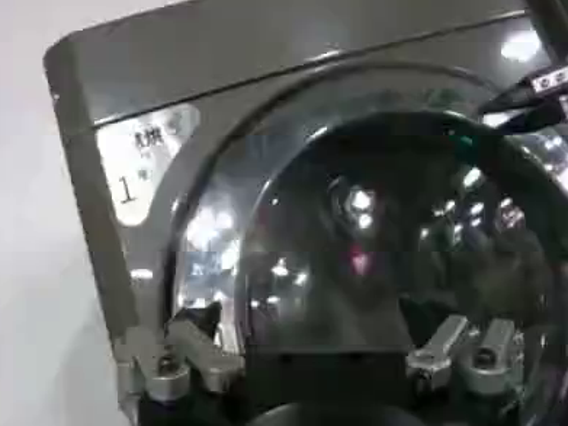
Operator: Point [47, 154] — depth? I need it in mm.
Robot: Approx. 1297 mm.
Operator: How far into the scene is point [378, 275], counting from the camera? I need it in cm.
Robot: Approx. 56.4 cm.
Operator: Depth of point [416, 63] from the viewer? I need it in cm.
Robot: Approx. 60.2 cm.
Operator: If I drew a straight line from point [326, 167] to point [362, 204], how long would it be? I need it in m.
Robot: Approx. 0.063 m.
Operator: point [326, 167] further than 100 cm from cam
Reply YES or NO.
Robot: NO.
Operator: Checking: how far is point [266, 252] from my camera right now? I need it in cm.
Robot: Approx. 54.2 cm.
